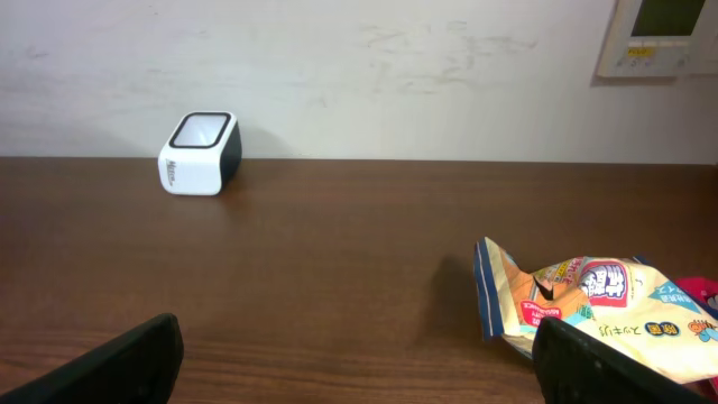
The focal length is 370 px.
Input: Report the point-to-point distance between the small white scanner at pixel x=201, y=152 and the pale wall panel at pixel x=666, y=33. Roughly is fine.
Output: 68 centimetres
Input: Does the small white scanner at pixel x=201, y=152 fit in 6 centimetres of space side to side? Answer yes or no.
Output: no
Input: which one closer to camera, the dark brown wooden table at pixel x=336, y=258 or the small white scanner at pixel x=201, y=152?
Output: the dark brown wooden table
